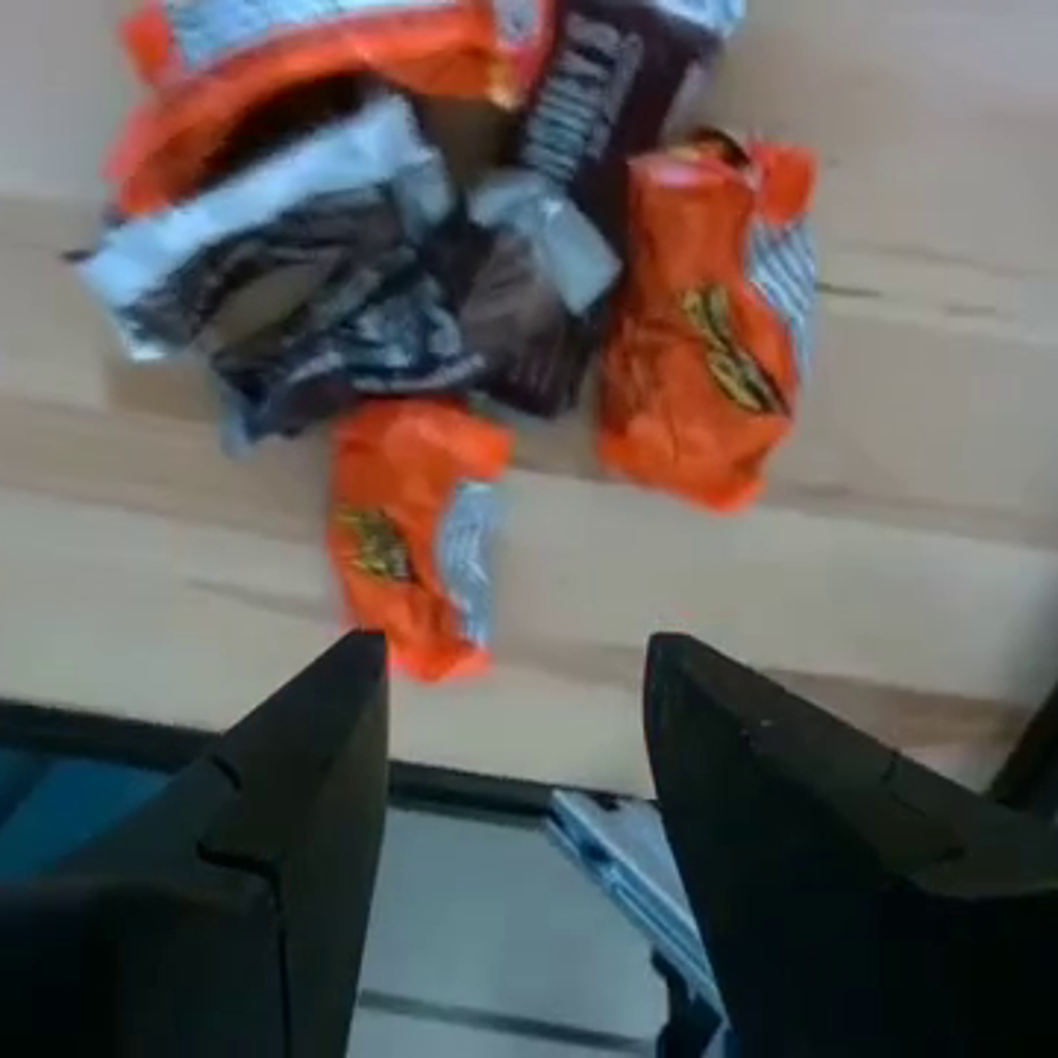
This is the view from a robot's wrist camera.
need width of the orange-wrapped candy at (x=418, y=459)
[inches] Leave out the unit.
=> 1.3
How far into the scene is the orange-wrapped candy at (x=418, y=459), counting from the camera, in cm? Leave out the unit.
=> 18.3
